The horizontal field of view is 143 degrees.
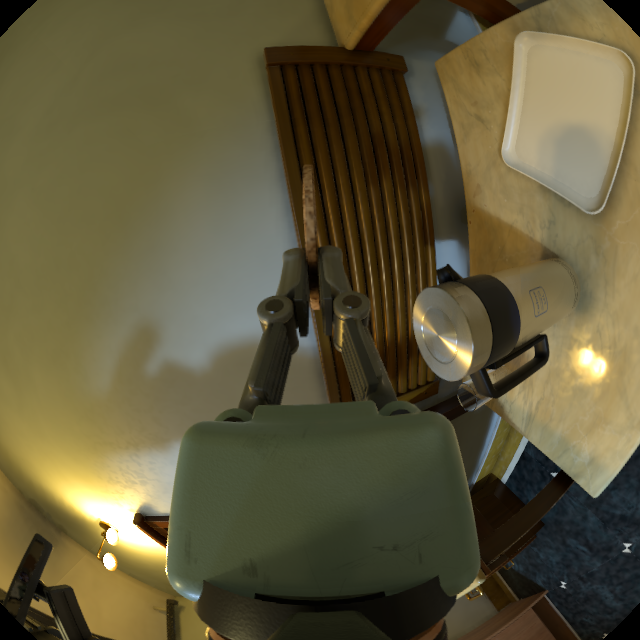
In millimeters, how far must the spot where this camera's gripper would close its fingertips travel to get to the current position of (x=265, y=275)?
362

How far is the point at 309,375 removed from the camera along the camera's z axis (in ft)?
1.875

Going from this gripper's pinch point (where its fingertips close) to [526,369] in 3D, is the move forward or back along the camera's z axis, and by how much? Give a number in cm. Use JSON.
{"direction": "forward", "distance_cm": 12.2}

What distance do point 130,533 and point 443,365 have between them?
1388 millimetres

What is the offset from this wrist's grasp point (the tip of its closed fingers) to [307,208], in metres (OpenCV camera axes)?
(-0.003, -0.034, -0.015)

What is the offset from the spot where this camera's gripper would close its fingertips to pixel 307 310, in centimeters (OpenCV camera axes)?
(-0.3, 1.7, -1.4)

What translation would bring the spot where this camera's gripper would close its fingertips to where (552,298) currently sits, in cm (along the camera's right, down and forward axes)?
(29.2, -0.6, 9.2)

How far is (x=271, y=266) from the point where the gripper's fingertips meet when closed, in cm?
36.0

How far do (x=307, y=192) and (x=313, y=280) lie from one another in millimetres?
47

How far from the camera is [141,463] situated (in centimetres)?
53.7

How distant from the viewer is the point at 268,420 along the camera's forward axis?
0.060m

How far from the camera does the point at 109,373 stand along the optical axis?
0.444 metres

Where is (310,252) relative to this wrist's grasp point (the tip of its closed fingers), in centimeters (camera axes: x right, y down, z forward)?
(-0.1, -1.3, -0.9)

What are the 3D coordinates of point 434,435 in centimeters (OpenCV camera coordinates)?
(2.6, 2.6, 5.0)

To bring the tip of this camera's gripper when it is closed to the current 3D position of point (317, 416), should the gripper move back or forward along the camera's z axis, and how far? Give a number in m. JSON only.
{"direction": "back", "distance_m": 0.074}

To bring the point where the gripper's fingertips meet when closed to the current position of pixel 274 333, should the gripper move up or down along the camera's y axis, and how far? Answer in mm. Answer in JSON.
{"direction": "down", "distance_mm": 26}

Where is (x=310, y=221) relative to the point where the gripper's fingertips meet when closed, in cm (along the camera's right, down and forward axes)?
(-0.1, -2.7, -1.4)

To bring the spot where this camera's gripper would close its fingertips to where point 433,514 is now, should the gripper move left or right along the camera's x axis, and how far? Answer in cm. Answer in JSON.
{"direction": "right", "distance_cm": 2.6}

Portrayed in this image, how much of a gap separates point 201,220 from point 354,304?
16.74 inches

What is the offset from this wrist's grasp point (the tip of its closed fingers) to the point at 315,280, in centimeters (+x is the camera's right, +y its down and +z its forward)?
(0.1, 0.0, 0.1)
